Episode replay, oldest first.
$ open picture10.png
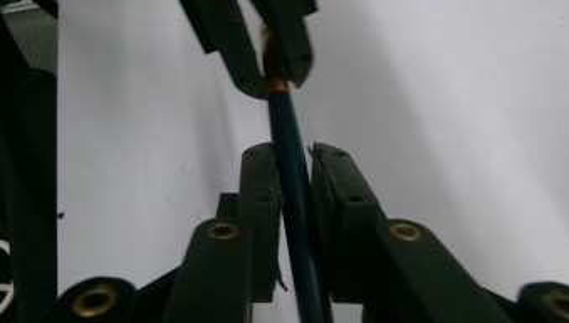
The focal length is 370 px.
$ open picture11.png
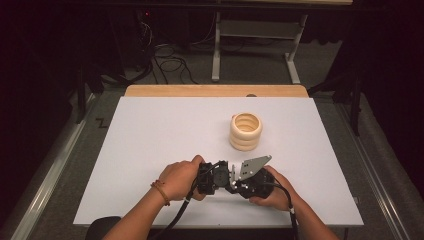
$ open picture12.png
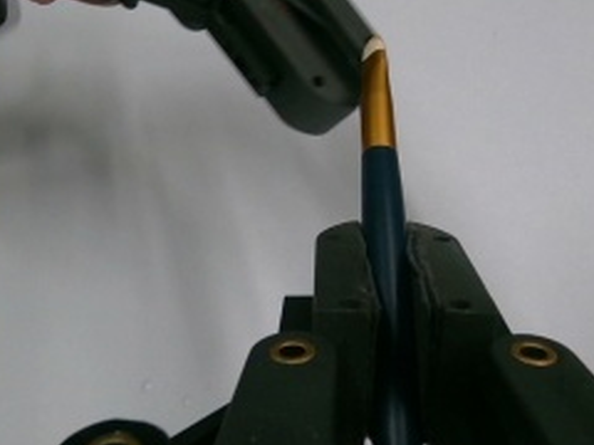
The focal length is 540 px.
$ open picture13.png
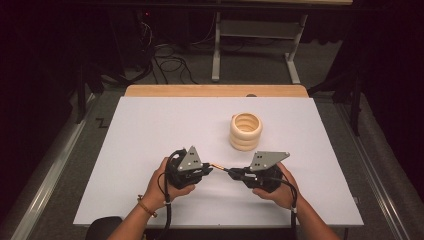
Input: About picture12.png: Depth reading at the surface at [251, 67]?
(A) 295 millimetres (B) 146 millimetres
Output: B
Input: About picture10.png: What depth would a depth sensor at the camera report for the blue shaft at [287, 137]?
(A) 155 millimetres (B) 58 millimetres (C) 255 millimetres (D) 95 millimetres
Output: D
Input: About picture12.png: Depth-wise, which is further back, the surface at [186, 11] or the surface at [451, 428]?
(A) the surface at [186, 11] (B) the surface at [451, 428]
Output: A
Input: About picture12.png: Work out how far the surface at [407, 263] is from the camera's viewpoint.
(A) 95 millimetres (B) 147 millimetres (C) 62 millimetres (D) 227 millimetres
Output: A
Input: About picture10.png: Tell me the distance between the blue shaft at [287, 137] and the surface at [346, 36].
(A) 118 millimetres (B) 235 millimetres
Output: A
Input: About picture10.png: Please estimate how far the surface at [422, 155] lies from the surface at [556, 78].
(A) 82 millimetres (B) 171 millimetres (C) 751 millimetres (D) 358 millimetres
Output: A
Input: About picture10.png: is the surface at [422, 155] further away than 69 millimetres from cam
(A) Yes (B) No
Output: A
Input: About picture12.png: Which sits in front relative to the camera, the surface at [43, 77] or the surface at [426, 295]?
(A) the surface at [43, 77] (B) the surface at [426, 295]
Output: B
